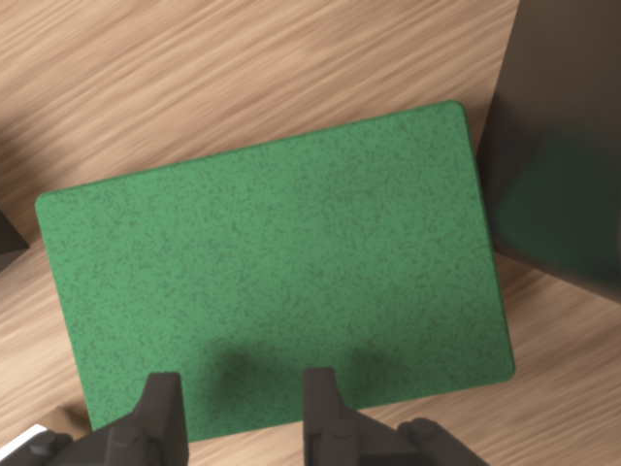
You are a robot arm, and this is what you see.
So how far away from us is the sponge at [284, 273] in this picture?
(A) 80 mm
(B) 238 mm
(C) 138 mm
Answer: (C)
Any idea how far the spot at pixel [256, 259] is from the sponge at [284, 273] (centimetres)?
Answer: 0.8 cm
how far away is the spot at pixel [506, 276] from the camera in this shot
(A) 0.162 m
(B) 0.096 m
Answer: (A)
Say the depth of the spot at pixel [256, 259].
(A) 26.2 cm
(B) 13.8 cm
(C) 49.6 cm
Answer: (B)
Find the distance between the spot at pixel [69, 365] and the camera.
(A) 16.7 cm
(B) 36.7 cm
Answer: (A)
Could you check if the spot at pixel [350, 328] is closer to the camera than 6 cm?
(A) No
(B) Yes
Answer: (A)
